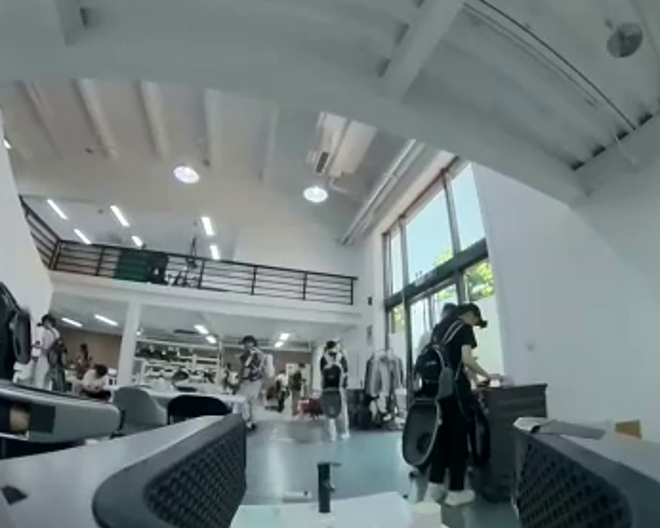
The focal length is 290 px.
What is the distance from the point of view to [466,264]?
154.74 inches

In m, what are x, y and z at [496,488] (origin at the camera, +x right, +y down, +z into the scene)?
(1.109, 1.559, 1.442)

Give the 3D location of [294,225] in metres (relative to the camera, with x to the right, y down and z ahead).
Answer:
(-0.945, -1.014, 7.655)

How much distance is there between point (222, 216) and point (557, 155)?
7016 mm

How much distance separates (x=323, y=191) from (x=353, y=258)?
2246mm

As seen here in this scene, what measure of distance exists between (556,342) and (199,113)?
23.879ft

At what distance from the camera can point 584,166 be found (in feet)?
6.29

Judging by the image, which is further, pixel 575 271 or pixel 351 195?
pixel 351 195

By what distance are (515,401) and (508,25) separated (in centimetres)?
239.6

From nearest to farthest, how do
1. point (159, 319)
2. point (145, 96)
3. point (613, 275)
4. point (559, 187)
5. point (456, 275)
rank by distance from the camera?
point (613, 275)
point (559, 187)
point (456, 275)
point (145, 96)
point (159, 319)

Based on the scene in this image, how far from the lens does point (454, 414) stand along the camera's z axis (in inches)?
67.39

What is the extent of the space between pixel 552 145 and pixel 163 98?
6.78 metres

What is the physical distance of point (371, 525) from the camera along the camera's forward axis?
69.4cm

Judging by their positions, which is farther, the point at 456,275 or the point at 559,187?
the point at 456,275

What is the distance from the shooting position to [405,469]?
2492 mm

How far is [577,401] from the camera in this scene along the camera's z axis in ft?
5.71

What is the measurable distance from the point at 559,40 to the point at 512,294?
239.3cm

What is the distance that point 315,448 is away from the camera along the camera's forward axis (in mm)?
3541

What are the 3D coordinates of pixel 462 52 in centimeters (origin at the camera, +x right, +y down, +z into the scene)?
(72.4, -124.3, 134.8)

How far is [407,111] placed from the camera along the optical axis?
1509 mm

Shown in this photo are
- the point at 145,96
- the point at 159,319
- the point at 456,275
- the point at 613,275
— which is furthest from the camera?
the point at 159,319

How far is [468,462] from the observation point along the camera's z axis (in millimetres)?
1725

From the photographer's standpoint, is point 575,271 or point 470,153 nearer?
point 470,153
